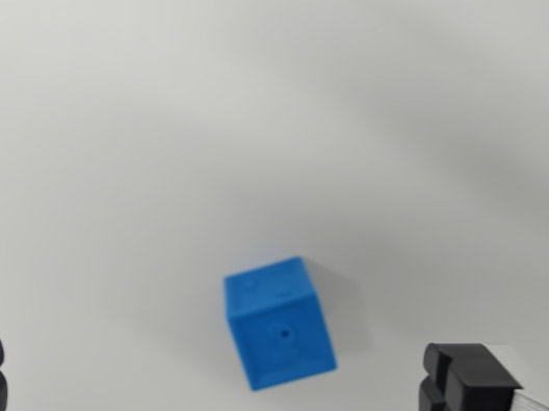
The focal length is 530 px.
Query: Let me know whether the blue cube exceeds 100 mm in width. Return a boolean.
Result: false
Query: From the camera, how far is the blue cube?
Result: 295 mm
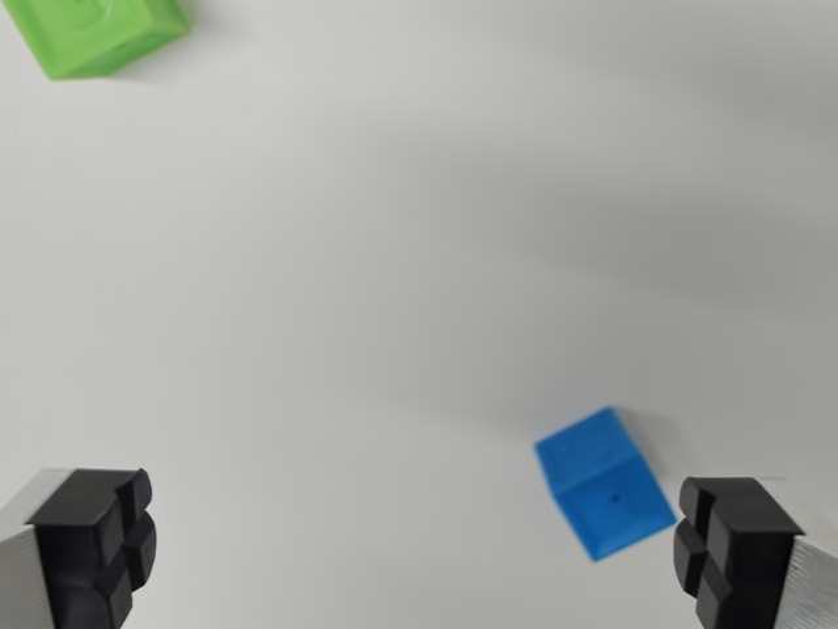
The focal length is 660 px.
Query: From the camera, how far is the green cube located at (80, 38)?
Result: 289 mm
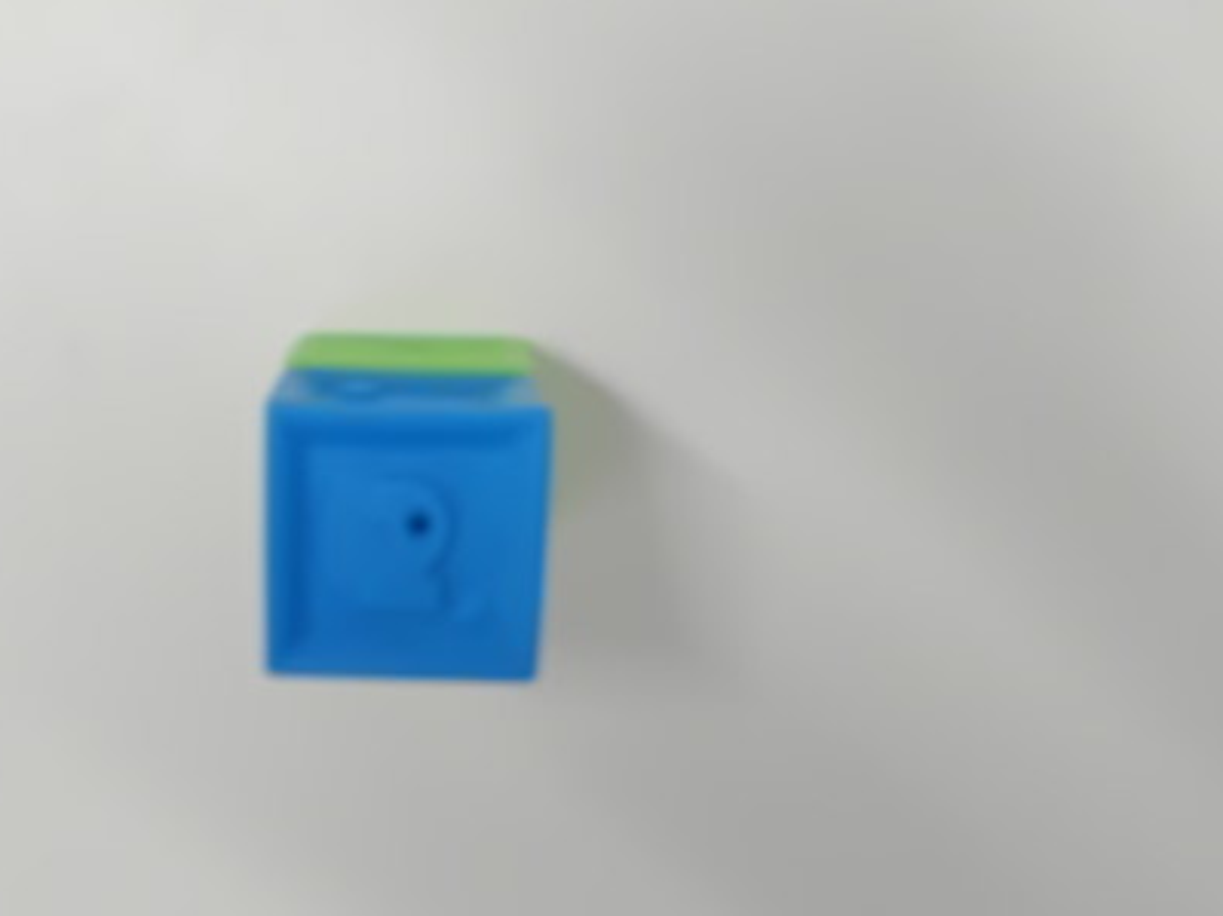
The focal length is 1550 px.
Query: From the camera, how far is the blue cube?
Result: 289 mm
